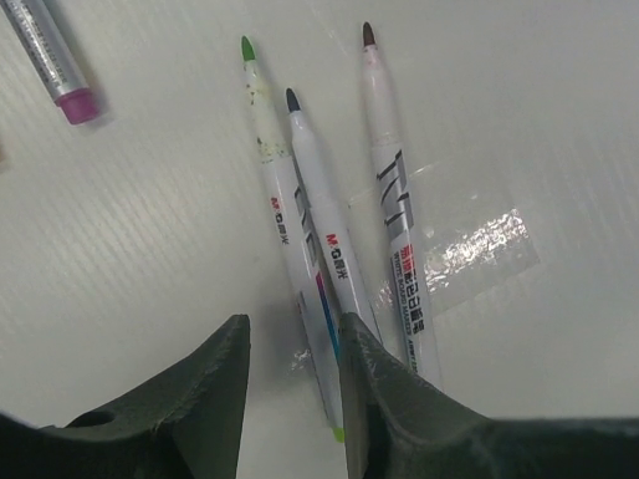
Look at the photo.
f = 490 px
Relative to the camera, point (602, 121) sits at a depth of 15.7 centimetres.
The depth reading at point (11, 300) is 15.6 centimetres.
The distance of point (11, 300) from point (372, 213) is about 12.1 centimetres.
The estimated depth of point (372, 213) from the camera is 15.8 centimetres.
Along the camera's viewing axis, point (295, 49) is 14.6 centimetres out.
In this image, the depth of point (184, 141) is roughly 14.9 centimetres.
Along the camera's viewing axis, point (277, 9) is 14.3 centimetres out.
